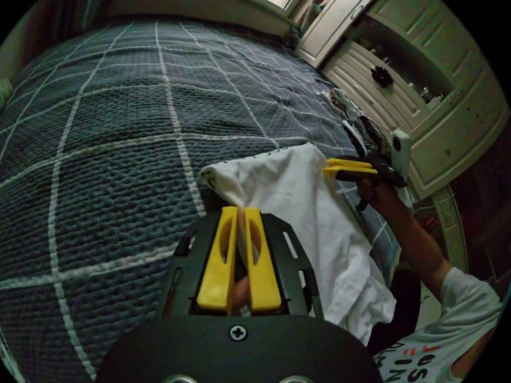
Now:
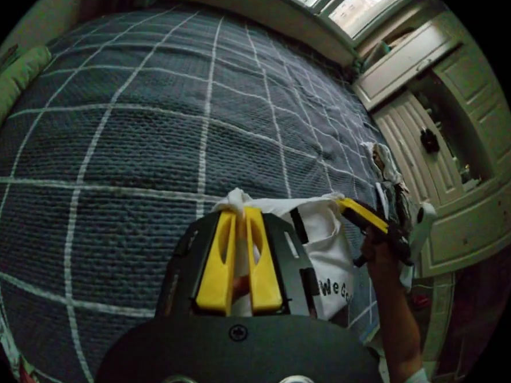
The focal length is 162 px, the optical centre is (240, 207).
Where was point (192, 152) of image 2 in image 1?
[162, 107]
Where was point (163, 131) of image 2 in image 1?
[131, 99]
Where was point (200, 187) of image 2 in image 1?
[176, 128]
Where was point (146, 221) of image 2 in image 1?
[130, 165]
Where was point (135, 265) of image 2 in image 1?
[125, 207]
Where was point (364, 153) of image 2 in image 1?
[323, 100]
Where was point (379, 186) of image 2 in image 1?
[347, 123]
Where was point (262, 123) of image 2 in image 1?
[218, 83]
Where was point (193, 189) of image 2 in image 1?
[170, 131]
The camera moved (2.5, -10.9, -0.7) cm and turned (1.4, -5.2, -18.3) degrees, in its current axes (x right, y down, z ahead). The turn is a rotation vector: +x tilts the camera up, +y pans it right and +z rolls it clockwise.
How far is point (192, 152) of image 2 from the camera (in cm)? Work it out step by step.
Match in image 1: (162, 107)
Lens distortion: too large to triangulate
Depth by eye ≈ 25.5 cm
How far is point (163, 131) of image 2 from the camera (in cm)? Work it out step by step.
Match in image 1: (131, 99)
Lens distortion: too large to triangulate
Depth by eye ≈ 24.1 cm
